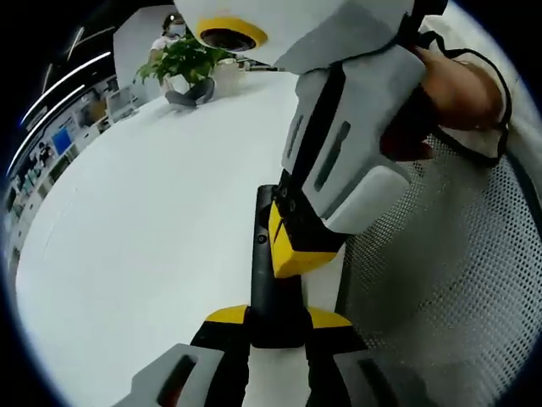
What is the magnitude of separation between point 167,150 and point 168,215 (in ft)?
0.59

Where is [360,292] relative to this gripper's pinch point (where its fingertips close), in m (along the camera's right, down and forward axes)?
(0.072, 0.014, 0.010)

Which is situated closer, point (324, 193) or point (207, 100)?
point (324, 193)

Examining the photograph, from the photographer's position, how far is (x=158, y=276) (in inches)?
5.34

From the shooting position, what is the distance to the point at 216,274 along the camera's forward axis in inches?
5.61

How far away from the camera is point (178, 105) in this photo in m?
0.40

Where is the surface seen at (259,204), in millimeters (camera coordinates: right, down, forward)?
(-19, -11, 164)

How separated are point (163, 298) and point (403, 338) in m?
0.22

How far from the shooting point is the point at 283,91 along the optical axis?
0.53m

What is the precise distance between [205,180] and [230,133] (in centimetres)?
13.5

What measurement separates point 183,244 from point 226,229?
0.05 meters

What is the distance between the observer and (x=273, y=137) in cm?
28.7

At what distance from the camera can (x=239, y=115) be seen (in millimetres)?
360

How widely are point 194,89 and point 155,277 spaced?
61.2cm

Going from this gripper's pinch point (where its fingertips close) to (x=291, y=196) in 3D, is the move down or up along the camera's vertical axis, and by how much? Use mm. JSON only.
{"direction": "up", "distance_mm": 61}

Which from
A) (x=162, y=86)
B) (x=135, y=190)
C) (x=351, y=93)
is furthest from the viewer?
(x=162, y=86)

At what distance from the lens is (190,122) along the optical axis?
35.4cm

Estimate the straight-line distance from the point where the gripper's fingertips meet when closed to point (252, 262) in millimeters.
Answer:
29

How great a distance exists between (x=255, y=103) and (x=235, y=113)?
8.6 cm

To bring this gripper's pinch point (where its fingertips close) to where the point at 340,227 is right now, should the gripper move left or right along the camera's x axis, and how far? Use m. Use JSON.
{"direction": "right", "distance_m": 0.024}

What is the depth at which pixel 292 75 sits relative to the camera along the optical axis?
841 mm

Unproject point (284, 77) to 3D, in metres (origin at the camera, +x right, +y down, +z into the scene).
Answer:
(0.024, -0.777, 0.778)

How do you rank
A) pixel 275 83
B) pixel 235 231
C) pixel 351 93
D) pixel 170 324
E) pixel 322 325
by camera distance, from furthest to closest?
1. pixel 275 83
2. pixel 235 231
3. pixel 170 324
4. pixel 322 325
5. pixel 351 93

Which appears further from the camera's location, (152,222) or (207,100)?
(207,100)

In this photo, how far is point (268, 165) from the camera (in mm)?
235

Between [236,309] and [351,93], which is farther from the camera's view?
[236,309]

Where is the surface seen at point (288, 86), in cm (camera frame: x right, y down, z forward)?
(3.5, -54.3, 59.9)
